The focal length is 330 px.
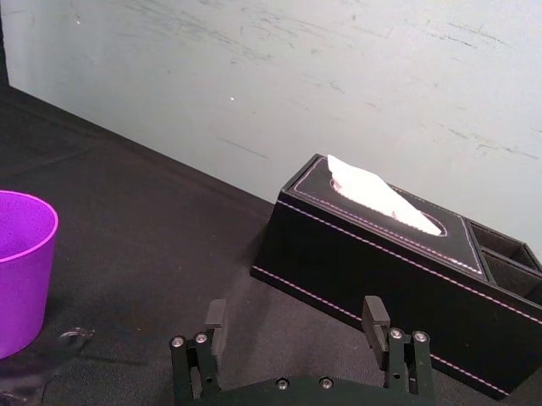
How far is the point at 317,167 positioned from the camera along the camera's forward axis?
0.335 metres

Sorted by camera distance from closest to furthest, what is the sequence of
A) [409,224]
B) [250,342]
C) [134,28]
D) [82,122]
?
[250,342] < [409,224] < [82,122] < [134,28]

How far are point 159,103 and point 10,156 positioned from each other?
42.2 cm

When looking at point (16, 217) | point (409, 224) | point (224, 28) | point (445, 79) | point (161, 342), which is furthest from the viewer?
point (224, 28)

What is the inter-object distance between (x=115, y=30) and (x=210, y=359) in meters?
0.783

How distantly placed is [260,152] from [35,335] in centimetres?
54.5

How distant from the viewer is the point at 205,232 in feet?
1.143

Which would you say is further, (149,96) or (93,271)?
(149,96)

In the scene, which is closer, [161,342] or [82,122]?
[161,342]

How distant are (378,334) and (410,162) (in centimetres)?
51.5

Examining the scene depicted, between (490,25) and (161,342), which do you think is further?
(490,25)

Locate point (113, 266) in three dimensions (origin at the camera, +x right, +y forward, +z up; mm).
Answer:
(-133, 273, -47)

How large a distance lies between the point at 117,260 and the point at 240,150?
0.468 meters

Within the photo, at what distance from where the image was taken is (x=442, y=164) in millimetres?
592

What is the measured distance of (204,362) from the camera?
0.144 m

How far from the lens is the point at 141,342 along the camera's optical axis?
0.735 feet

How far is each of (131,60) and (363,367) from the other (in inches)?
29.31

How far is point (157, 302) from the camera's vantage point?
0.841 ft

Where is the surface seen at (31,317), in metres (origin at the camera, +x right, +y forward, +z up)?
(-0.139, 0.190, -0.063)

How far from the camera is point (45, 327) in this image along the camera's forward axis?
21.2cm

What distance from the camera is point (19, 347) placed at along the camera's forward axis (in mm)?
196

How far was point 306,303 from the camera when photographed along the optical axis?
30.4 cm

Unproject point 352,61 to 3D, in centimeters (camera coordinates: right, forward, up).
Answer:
(13.6, 57.7, 25.6)
